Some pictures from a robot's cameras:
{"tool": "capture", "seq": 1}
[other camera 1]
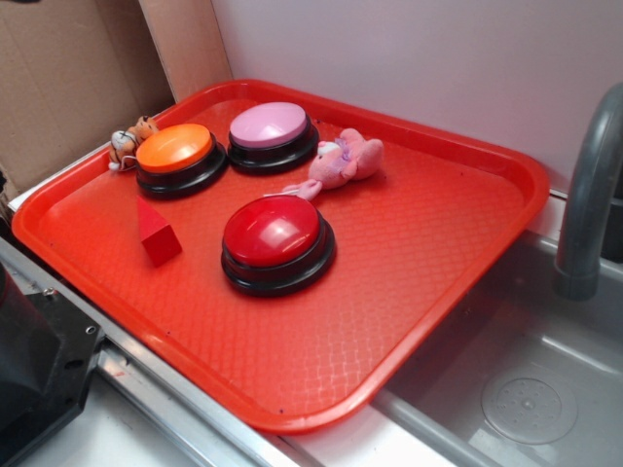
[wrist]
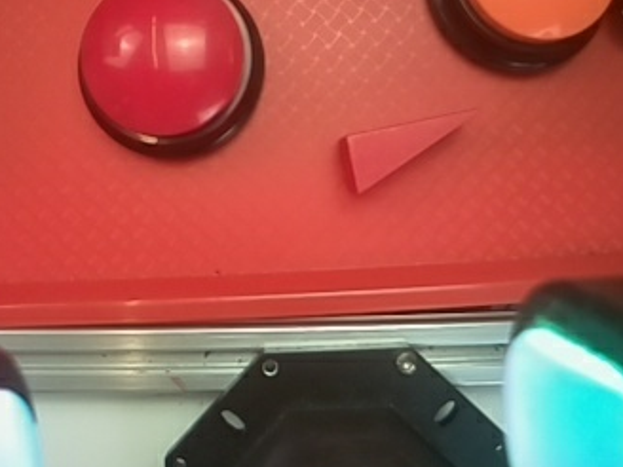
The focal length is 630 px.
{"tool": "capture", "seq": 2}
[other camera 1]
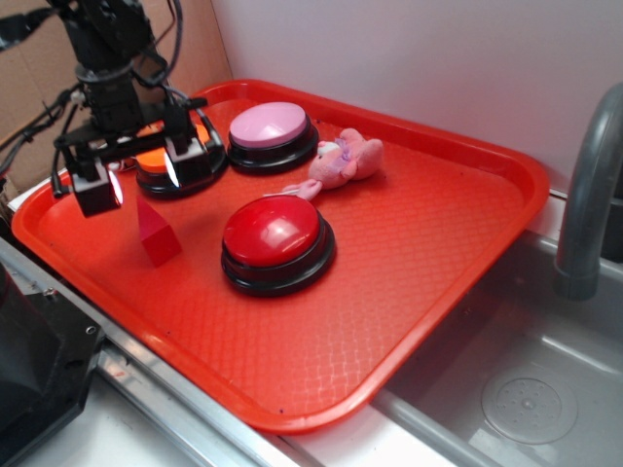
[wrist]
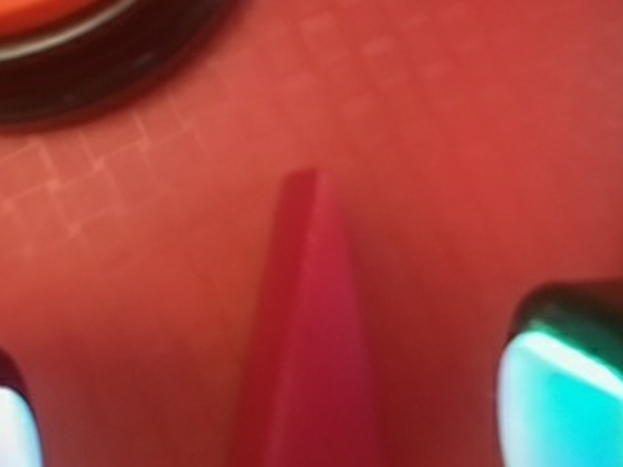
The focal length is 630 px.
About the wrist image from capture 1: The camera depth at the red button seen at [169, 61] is 26.2 centimeters.
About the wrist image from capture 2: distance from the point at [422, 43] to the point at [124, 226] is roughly 6.2 centimeters
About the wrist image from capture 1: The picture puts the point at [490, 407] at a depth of 30.0 centimeters.
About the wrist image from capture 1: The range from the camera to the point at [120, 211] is 29.4 centimeters.
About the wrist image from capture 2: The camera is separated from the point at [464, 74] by 11.3 centimeters.
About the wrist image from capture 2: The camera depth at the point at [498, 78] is 11.4 centimeters.
